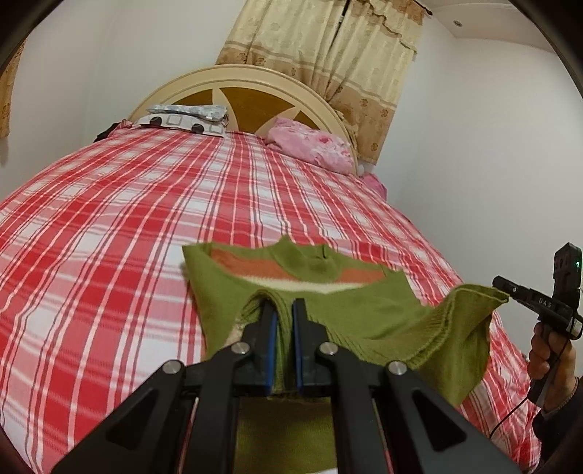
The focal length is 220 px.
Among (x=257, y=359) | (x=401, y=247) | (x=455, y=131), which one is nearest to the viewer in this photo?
(x=257, y=359)

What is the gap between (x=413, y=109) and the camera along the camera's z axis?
54.62 inches

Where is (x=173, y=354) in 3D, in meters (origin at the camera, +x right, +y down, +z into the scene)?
(-0.107, 0.099, 0.177)

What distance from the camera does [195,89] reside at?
1.069 metres

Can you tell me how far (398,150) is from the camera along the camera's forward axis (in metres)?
1.593

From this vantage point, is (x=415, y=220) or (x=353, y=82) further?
(x=415, y=220)

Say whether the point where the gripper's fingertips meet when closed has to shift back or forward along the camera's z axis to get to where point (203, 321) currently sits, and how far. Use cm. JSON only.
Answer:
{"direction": "forward", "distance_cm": 7.8}

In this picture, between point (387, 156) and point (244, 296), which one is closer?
point (244, 296)

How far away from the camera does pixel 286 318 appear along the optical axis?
0.101 m

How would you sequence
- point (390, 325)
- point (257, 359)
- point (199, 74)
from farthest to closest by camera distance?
point (199, 74) > point (390, 325) > point (257, 359)

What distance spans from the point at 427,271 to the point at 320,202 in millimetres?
370

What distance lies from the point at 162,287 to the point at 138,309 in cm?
4.4

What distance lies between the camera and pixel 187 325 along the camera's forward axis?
0.209 m

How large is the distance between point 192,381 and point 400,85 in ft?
6.685

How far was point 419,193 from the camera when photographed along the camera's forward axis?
1617 millimetres

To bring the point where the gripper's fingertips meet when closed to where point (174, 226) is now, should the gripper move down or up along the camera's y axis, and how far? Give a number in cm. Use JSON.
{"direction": "up", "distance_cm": 7.4}

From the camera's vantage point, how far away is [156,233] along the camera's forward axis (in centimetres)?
30.0

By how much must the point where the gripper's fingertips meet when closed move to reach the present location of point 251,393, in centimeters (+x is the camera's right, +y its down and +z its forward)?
(-1.1, 1.3, -6.8)

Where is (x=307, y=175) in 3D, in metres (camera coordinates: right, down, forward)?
(0.091, -0.311, 0.879)

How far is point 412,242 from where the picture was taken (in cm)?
67.1

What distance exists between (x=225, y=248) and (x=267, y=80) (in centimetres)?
136.8

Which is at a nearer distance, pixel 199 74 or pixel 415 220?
pixel 199 74

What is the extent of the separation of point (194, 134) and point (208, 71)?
570 millimetres

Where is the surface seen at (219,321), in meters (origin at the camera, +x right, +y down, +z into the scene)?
(-0.062, 0.066, 0.197)

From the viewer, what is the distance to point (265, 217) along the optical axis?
1.500 ft

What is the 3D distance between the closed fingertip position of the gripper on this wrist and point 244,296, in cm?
10.1

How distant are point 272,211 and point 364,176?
133.9 centimetres
